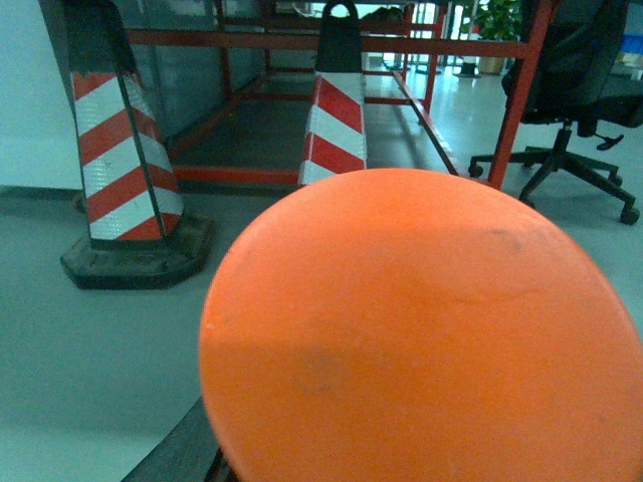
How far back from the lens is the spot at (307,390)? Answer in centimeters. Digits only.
7

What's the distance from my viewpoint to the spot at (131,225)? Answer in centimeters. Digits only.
102

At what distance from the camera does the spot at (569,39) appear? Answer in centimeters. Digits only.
128

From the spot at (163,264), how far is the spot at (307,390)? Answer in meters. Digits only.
1.06

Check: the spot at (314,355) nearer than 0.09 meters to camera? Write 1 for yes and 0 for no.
1

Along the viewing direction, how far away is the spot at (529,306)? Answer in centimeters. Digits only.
7

